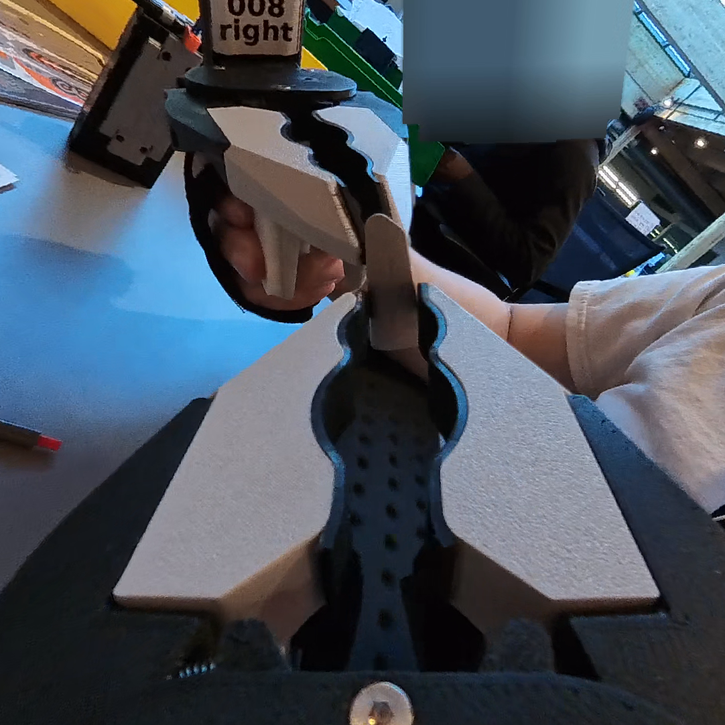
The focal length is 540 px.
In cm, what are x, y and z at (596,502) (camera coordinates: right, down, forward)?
(3.3, 1.9, 7.4)

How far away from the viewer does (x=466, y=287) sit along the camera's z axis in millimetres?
457

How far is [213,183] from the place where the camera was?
205 mm

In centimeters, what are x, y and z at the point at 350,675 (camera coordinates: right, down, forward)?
(-0.1, 3.1, 5.5)

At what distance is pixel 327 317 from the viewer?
0.386 ft

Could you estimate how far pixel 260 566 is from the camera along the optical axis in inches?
2.74

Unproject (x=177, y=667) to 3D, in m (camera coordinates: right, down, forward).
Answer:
(-0.020, 0.033, 0.061)

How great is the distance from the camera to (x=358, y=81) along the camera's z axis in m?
0.790

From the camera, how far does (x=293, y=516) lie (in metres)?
0.076

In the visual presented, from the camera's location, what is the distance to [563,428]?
0.087 meters

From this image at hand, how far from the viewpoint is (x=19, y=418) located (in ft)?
0.731

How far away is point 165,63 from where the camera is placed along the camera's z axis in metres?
0.342
